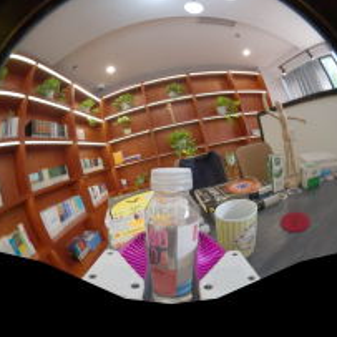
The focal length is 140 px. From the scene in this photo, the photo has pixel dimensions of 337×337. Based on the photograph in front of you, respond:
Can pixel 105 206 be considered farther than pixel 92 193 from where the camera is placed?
Yes

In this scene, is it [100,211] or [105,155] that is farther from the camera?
[105,155]

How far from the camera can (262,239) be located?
0.750 feet

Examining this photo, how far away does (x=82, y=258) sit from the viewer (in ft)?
3.790

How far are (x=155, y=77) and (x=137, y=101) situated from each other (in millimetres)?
587

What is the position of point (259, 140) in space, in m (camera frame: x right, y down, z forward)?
(1.725, -0.547, 2.319)

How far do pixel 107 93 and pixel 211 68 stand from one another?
6.706 feet

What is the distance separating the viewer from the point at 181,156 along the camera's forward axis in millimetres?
2286

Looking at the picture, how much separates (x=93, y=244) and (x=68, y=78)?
232.6 centimetres

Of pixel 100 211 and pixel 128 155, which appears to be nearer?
pixel 100 211

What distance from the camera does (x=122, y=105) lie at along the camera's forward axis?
2.321 metres

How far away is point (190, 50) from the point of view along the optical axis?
1.628 m

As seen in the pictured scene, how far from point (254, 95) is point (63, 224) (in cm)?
368.5

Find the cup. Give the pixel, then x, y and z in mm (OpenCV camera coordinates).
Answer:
(236,224), at (104, 86, 192)

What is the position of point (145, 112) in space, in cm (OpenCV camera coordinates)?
(-42.4, -102.3, 247.0)

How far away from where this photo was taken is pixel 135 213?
0.347 metres

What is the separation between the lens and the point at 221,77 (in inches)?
89.20

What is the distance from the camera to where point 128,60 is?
1638mm
